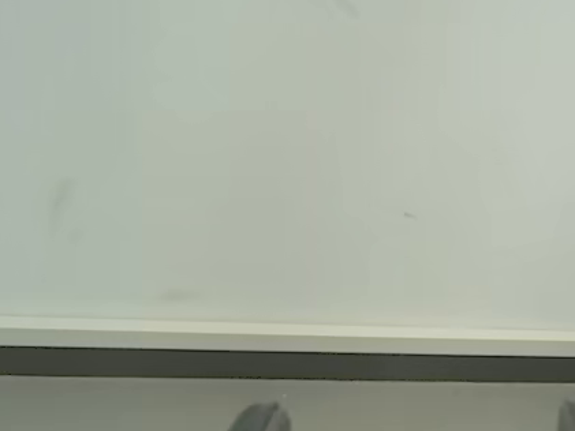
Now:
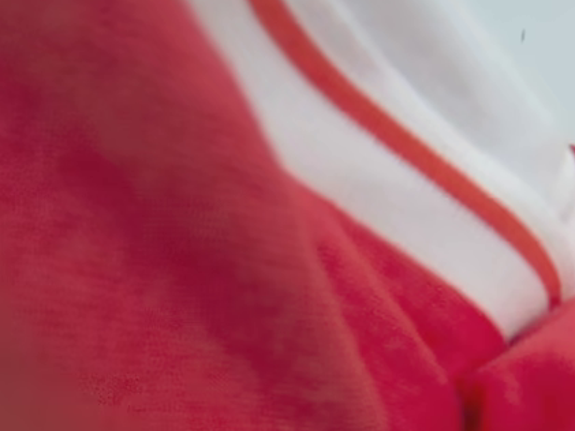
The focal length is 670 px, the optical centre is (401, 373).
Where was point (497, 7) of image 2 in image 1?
out of view
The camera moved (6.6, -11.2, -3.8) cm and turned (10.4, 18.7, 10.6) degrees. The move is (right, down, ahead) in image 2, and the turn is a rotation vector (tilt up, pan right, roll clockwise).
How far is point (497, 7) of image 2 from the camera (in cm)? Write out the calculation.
Match in image 1: out of view, so can't triangulate
Estimated depth ≈ 53.0 cm
